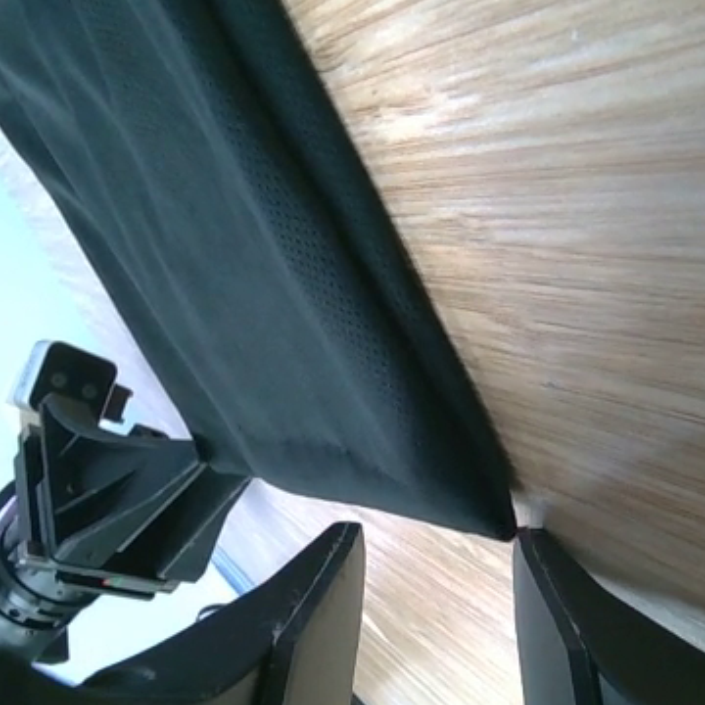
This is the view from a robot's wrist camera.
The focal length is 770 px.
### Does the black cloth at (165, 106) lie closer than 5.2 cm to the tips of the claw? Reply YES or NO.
NO

